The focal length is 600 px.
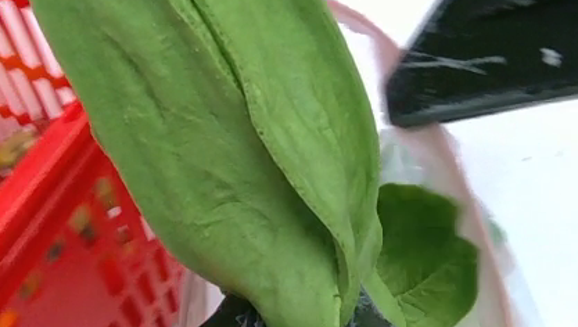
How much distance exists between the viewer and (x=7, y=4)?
0.907 ft

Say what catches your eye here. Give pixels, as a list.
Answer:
- long green lettuce leaf (232, 104)

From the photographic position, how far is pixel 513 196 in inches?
17.28

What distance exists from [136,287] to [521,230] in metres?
0.277

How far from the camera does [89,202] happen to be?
0.216m

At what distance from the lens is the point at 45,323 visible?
0.728ft

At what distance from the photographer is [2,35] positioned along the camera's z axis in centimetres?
29.9

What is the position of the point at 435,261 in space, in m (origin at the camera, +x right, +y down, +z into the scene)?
(0.045, 0.030, 0.180)

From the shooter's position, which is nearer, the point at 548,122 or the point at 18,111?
the point at 18,111

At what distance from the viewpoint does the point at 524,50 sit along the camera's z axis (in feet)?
0.469

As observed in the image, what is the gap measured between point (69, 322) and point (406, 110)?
0.164 m

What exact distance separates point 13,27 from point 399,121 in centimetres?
20.8

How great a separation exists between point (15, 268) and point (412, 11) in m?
0.457

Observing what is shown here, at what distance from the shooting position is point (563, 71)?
0.451 feet

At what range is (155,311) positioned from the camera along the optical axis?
0.332 metres

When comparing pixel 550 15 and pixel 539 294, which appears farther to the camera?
pixel 539 294

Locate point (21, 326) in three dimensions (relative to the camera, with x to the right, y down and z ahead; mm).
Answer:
(-94, 58, 208)

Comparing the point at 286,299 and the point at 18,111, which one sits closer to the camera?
the point at 286,299
